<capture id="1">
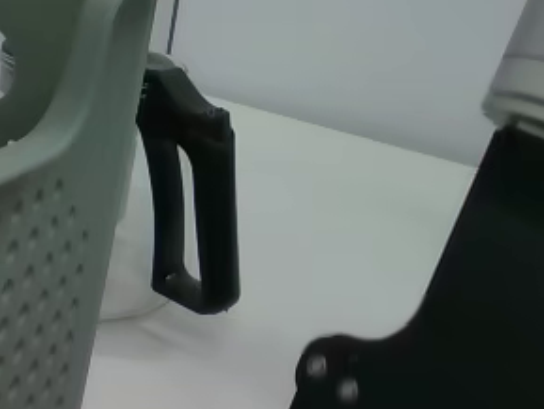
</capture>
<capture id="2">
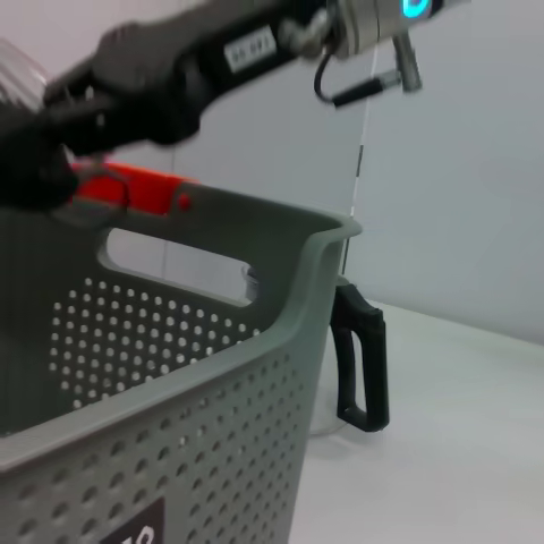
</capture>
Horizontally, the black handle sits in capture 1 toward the left.
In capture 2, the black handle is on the right.
